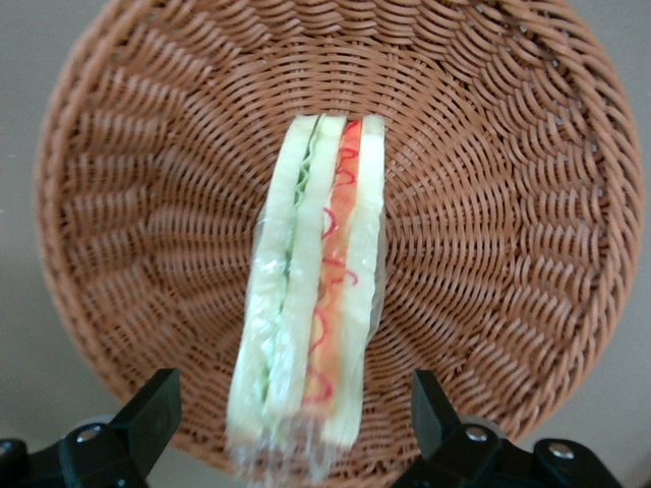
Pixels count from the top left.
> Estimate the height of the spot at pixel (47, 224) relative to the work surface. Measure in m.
0.051
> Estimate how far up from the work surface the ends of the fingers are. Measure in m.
0.094
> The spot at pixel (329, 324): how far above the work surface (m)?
0.104
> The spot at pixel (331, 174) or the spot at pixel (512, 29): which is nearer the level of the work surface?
spot at pixel (512, 29)
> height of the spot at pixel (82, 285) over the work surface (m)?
0.044
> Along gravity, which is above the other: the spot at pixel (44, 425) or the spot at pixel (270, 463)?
spot at pixel (270, 463)
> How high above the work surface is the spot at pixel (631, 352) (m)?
0.000
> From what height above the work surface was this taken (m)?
0.238
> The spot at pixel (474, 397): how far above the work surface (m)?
0.034
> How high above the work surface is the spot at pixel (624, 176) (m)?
0.052
